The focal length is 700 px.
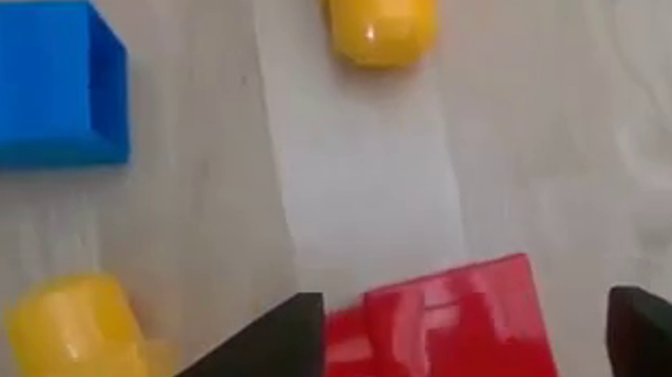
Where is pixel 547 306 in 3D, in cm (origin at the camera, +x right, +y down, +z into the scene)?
(5.5, 3.1, 17.8)

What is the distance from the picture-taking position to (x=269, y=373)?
79 mm

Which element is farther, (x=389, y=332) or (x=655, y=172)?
(x=655, y=172)

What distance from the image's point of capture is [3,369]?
17.1 centimetres

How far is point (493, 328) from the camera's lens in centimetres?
14.4

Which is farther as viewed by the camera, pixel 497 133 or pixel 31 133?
pixel 497 133

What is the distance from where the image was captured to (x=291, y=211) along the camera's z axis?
18.0cm

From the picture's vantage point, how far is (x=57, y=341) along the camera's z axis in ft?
0.478

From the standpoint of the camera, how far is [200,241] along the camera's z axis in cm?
17.8

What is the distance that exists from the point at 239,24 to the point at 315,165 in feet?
0.140

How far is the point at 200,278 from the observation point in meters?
0.176

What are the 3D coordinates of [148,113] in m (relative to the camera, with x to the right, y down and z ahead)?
(-0.047, -0.019, 0.183)

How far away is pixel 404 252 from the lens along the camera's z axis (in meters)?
0.179

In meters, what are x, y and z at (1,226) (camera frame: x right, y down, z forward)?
(-0.081, 0.009, 0.177)

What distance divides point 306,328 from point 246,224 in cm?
8.8

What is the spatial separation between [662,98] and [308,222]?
10.4cm

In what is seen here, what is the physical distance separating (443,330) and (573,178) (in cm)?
6.6

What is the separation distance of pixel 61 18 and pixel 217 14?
4.4 cm

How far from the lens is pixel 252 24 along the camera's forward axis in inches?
7.42

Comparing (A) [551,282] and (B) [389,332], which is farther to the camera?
(A) [551,282]

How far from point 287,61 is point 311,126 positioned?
1.9 centimetres
